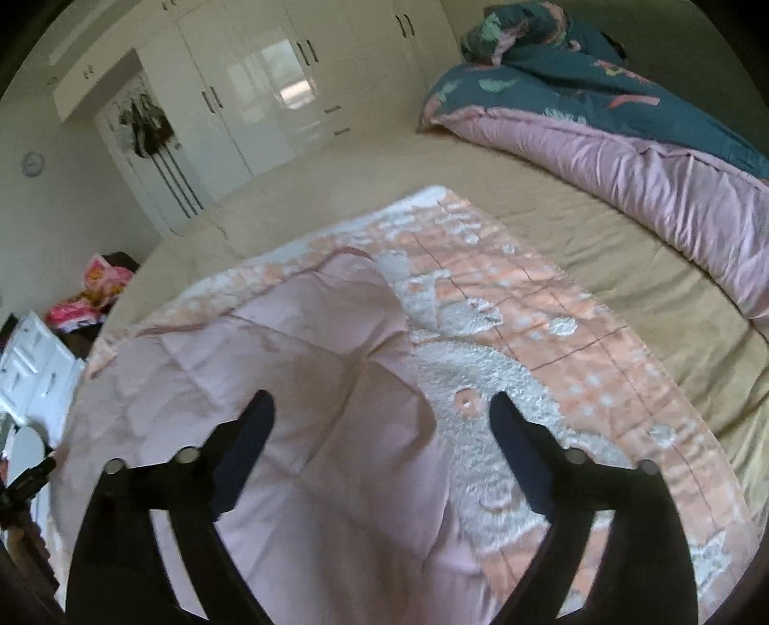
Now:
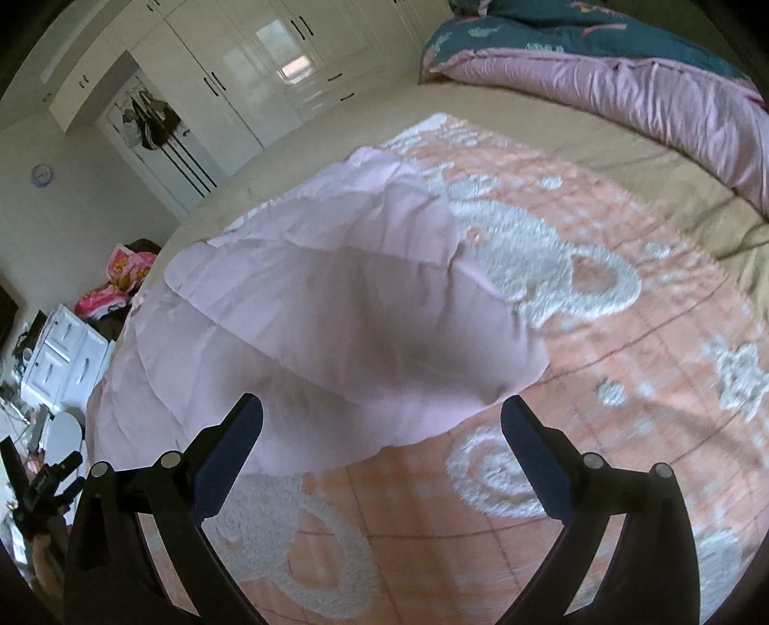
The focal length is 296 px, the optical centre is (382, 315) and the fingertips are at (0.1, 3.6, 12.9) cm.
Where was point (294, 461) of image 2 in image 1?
out of view
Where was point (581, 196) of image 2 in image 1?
[595, 354]
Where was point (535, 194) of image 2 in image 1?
[542, 344]
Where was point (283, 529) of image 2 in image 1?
out of view
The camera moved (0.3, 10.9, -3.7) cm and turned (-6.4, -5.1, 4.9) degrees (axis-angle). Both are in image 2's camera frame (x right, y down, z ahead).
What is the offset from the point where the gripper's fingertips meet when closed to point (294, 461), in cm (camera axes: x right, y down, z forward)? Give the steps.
Same point in image 1: out of view, so can't triangulate
Depth ≈ 16.0 cm
Right of the camera ≈ -5.4 cm
Down from the camera ≈ 9.0 cm
Offset = (right, down, depth) − fingertips = (-5.4, 9.0, 16.0) − (0.1, 3.6, 12.9) = (-5.5, 5.4, 3.1) cm
Would closing now pinch that exact spot? no
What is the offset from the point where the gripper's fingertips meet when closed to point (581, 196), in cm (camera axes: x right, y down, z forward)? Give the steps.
Same point in image 1: (595, 354)
Lens distortion: too large to triangulate
Depth ≈ 21.9 cm
Right of the camera ≈ 19.1 cm
Down from the camera ≈ -11.4 cm
Offset = (right, down, depth) − fingertips = (19.1, -11.4, 21.9) − (0.1, 3.6, 12.9) = (19.0, -15.0, 9.0) cm
Would closing now pinch that exact spot? no
